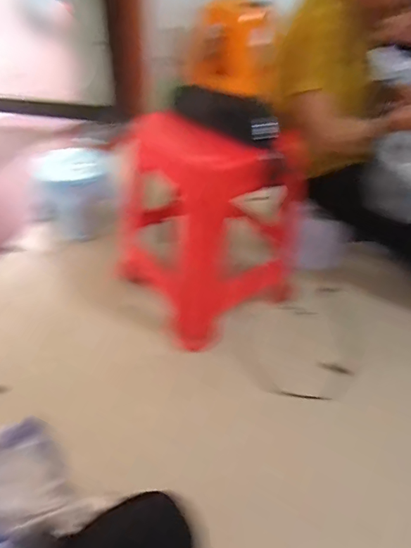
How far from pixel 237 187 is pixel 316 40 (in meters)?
0.380

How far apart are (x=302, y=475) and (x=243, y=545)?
0.194 meters

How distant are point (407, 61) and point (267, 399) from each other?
1.538m

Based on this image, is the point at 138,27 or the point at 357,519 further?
the point at 138,27

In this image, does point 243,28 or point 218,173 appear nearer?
point 218,173

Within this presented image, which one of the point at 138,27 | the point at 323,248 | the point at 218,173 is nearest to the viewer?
the point at 218,173

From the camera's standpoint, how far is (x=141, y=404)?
3.181 feet

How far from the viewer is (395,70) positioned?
5.315 ft

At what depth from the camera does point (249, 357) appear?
102.8 cm

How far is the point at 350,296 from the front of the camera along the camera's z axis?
116.6 centimetres

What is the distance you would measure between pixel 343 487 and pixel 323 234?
2.108ft

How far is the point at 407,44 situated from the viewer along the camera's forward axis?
1.879 meters

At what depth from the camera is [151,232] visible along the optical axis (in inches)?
49.76

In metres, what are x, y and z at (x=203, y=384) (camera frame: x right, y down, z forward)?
(-0.004, 0.275, 1.014)

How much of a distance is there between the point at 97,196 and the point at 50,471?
81.3 cm

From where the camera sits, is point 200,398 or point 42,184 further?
point 42,184

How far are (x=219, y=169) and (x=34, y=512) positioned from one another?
0.738 m

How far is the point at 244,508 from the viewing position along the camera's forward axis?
91.0 centimetres

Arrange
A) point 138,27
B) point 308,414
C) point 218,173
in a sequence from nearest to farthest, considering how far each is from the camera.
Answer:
1. point 218,173
2. point 308,414
3. point 138,27

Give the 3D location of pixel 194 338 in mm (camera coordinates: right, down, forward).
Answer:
(-28, 163, 1027)

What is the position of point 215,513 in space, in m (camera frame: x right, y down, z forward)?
(0.023, 0.538, 0.914)

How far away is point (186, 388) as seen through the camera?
39.58 inches

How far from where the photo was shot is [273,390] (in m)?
1.007
